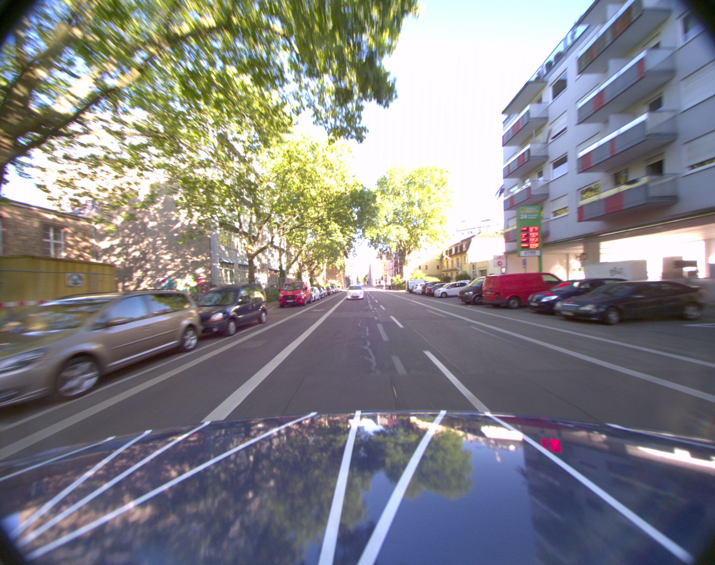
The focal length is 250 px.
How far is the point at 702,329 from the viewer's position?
748 centimetres

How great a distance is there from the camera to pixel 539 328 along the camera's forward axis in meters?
8.68

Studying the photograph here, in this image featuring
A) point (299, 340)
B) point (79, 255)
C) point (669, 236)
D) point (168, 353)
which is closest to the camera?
point (168, 353)

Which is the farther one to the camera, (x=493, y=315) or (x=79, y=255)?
(x=79, y=255)

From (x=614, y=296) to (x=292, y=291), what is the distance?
17.3m

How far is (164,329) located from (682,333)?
13736 mm

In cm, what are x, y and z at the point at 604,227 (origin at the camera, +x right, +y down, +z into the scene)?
(1418, -333, 1448)

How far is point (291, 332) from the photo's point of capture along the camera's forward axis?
9201mm

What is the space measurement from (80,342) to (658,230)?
21587 mm

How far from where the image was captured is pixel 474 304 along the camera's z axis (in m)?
16.5

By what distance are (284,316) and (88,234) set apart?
2228 centimetres

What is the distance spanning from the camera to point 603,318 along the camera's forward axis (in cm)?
827

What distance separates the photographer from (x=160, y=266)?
75.5ft

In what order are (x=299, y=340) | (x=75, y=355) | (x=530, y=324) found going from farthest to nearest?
(x=530, y=324), (x=299, y=340), (x=75, y=355)

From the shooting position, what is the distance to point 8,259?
858 centimetres

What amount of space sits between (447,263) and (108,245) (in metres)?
64.6

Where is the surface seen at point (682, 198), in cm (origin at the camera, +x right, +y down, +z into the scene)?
(1408, -379, 1092)

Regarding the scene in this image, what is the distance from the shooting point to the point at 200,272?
904 inches

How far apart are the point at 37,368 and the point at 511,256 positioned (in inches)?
1116

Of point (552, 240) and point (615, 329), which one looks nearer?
point (615, 329)

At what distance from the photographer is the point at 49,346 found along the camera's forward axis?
369 cm

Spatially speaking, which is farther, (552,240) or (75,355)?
(552,240)

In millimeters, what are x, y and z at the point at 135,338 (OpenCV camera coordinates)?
(-4378, 1043, 4916)
